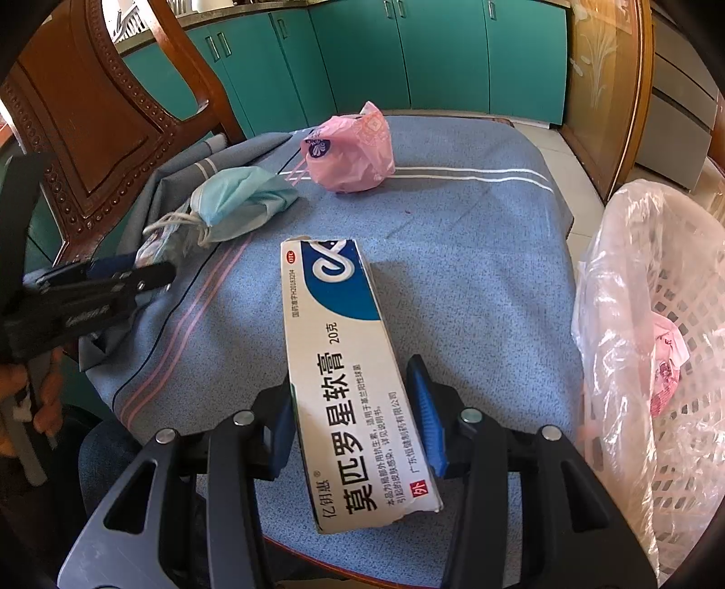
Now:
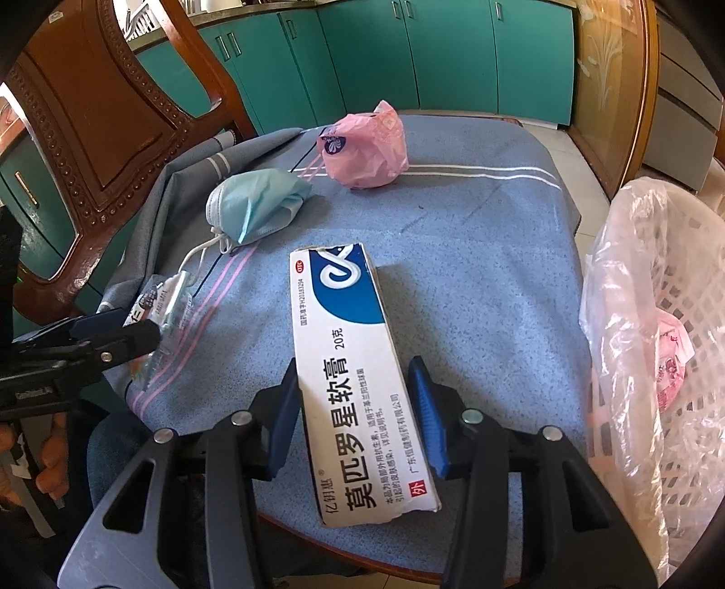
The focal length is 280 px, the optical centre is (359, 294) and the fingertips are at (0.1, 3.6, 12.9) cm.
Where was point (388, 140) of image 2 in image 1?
[373, 142]
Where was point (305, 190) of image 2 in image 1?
[291, 194]
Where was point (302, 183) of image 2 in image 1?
[288, 186]
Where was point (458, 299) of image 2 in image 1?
[445, 310]
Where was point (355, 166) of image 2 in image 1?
[340, 170]
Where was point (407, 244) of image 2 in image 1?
[392, 251]
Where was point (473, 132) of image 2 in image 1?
[463, 133]
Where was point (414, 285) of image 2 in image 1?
[399, 294]
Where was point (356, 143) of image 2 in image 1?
[341, 146]
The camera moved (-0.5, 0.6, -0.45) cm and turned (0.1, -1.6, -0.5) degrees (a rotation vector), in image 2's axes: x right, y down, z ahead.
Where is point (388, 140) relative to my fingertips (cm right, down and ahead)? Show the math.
In image 1: (373, 142)
Lens distortion: too large to triangulate
Depth ≈ 17.3 cm
Right of the camera ≈ 2.0 cm
Down from the camera ≈ -10.7 cm
From the fingertips = (right, down, depth) - fingertips = (2.0, -10.7, 17.3) - (0.1, 3.6, 12.9) = (1.9, -14.3, 4.4) cm
Between the fingers? no
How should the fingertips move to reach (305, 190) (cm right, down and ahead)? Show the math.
In image 1: (291, 194)
Lens distortion: small
With the camera's turn undone = (291, 194) rotated by (-0.1, 1.6, 0.5) degrees = (300, 195)
Parallax in x = 300 - 305 = -5 px, too small to triangulate
Depth ≈ 22.3 cm
Right of the camera ≈ -4.6 cm
Down from the camera ≈ -8.8 cm
From the fingertips = (right, down, depth) - fingertips = (-4.6, -8.8, 22.3) - (0.1, 3.6, 12.9) = (-4.7, -12.4, 9.4) cm
Between the fingers? no
